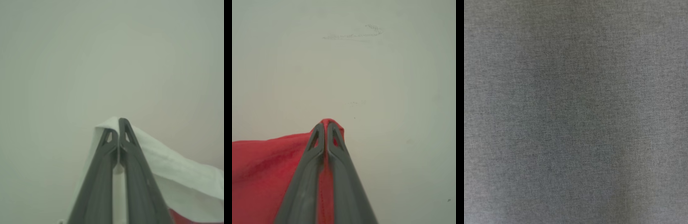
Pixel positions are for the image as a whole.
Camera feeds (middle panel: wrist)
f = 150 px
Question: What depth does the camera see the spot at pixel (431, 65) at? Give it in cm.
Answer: 26.3 cm.

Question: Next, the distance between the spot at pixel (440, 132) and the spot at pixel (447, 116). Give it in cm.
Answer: 2.7 cm.

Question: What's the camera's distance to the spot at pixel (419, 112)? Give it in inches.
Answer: 10.3 in.

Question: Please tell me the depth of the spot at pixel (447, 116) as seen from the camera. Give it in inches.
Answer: 10.1 in.

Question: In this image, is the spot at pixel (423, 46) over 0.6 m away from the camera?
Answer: Nope.

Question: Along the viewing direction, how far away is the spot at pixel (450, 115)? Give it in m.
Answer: 0.256 m.

